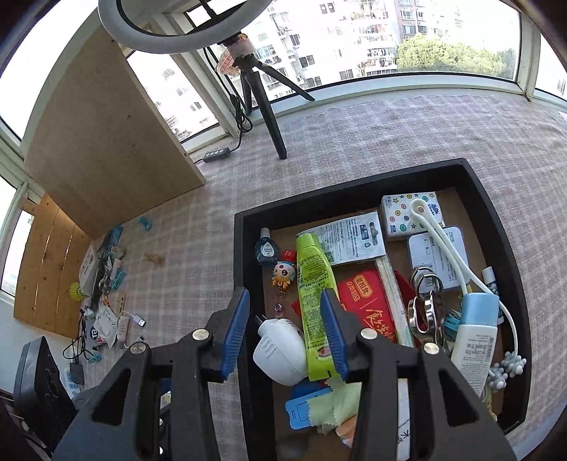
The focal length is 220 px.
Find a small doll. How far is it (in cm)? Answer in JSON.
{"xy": [284, 271], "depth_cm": 25.3}
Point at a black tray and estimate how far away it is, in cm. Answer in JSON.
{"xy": [361, 194], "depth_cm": 25.0}
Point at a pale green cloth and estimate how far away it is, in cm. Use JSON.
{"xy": [331, 409], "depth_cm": 15.5}
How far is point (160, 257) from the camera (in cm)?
36.9
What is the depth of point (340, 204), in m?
0.262
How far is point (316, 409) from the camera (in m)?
0.163
